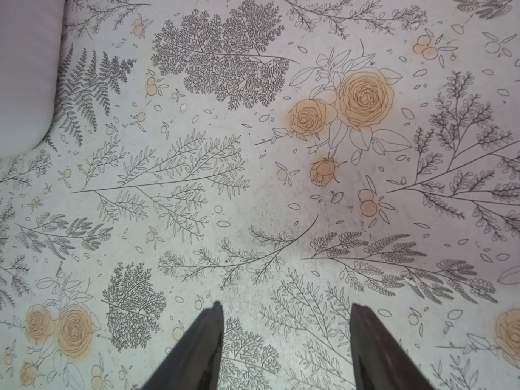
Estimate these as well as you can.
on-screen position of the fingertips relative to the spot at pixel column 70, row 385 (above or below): above
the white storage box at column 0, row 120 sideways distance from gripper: left 0.229 metres
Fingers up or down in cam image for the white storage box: up
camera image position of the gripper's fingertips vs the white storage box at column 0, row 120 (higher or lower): lower
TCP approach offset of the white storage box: 0.138 metres
